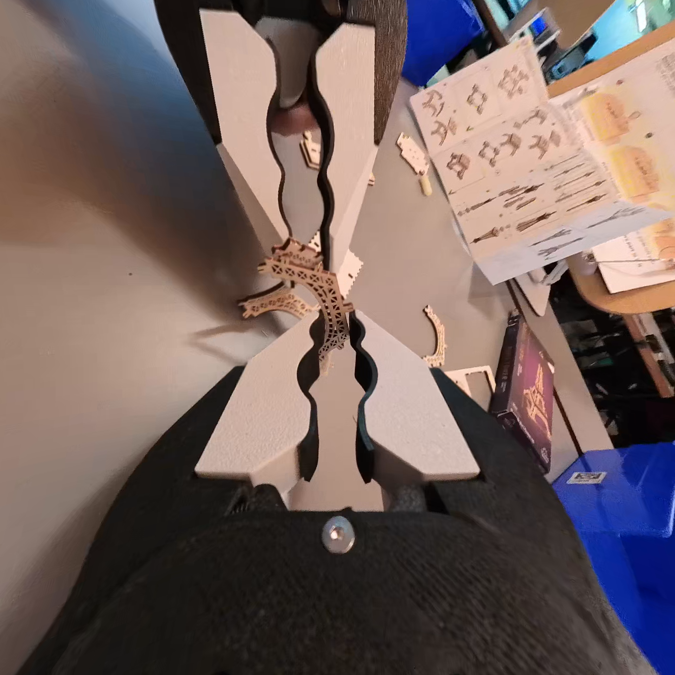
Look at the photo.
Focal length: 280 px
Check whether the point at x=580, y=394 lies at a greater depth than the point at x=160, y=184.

yes

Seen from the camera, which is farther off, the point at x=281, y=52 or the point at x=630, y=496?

the point at x=630, y=496

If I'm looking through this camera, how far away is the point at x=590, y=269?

about 13.6 inches

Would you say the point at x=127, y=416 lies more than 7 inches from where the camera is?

no

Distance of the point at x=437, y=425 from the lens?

about 2.9 inches

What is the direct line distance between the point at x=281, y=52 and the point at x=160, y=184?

about 3.6 inches

